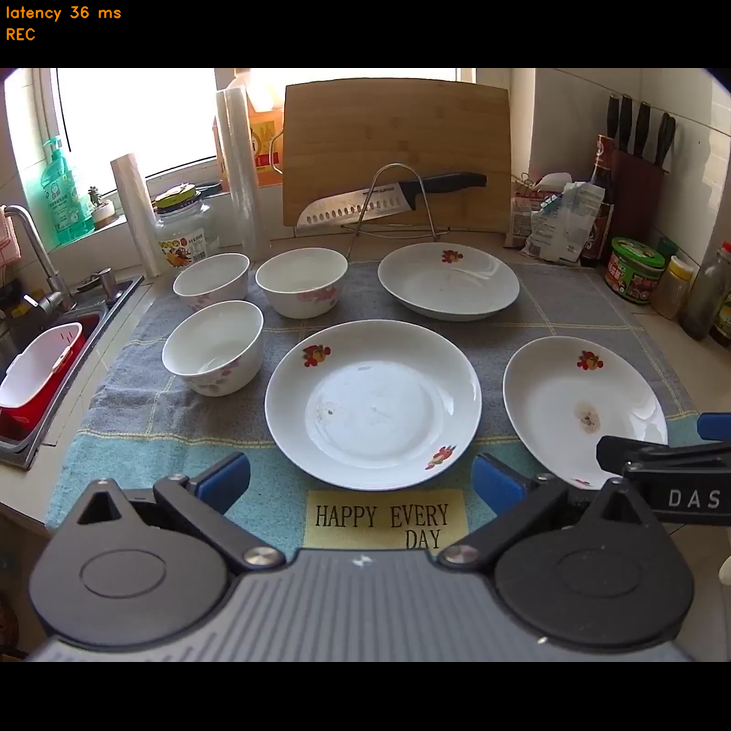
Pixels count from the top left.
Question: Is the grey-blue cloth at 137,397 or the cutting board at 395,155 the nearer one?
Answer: the grey-blue cloth

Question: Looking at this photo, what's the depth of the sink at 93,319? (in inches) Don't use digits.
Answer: nineteen inches

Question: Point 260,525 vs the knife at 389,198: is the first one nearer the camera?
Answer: yes

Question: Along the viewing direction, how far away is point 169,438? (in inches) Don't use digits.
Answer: eleven inches

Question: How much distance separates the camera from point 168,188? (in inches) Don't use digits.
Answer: twenty-three inches

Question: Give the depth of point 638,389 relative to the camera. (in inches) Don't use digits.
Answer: eleven inches

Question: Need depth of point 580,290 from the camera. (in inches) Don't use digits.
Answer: seventeen inches

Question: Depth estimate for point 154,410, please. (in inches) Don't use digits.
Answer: twelve inches

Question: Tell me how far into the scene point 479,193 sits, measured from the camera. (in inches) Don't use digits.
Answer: seventeen inches

